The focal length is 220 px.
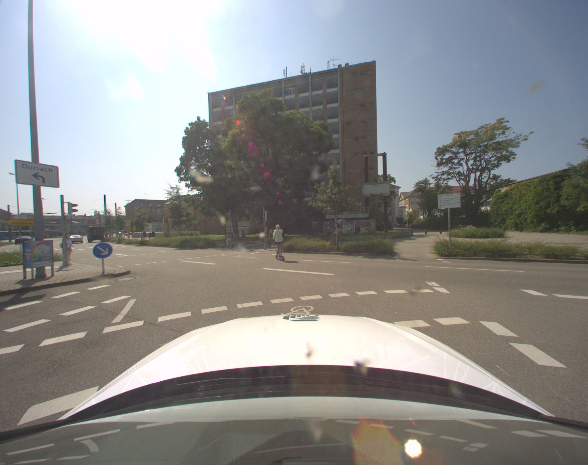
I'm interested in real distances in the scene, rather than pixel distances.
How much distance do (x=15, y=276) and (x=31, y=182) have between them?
4.10m

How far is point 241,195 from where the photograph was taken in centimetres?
2647

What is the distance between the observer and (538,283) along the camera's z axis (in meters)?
5.97

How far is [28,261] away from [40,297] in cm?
1057

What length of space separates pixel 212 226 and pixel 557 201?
50.1m

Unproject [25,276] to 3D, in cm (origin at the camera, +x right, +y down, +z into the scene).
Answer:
(-989, 160, 797)

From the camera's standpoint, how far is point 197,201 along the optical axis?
96.8ft

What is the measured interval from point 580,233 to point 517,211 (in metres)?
7.44

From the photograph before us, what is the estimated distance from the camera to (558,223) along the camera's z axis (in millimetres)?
22278

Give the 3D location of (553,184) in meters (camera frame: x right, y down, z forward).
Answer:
(25.60, -4.66, 22.03)

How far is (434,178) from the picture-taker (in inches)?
1512

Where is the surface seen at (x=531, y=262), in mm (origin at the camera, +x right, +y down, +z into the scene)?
(10322, 1348, 9721)

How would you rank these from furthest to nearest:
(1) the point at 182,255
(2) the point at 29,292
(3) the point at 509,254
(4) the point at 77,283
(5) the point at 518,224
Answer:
1. (5) the point at 518,224
2. (1) the point at 182,255
3. (3) the point at 509,254
4. (4) the point at 77,283
5. (2) the point at 29,292

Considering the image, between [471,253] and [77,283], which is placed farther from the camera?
[471,253]

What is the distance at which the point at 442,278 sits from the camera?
22.6 feet

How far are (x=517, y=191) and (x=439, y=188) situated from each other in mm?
19851

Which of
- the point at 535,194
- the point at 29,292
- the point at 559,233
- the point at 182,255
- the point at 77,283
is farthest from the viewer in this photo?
the point at 535,194

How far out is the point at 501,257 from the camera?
10.5m

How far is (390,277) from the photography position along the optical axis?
7202 millimetres

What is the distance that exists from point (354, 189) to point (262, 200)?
30697 mm

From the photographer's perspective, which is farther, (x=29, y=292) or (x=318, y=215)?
(x=318, y=215)

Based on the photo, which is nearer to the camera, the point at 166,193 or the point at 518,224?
the point at 166,193

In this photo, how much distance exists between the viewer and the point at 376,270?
8.37m
